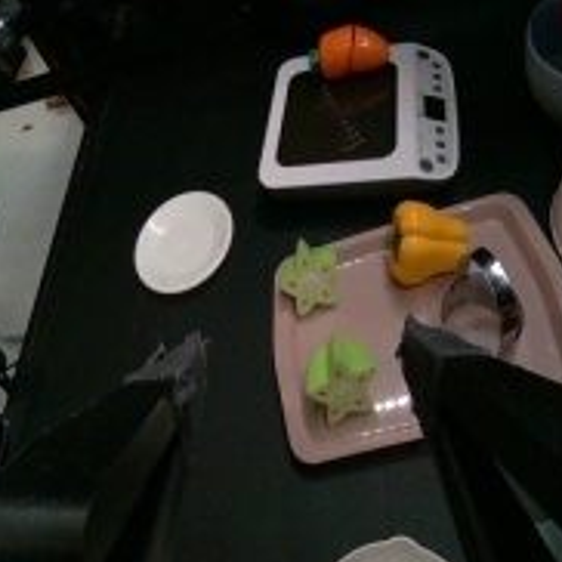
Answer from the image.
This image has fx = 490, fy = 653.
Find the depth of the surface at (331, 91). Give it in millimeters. ~517 millimeters.
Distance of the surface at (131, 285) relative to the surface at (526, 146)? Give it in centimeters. ~39.5 centimeters.
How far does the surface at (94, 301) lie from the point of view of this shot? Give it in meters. ~0.486 meters.
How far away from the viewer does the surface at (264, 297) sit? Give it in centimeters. ~44.0 centimeters.
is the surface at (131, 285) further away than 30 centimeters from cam Yes.
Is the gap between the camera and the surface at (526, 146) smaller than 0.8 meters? Yes.
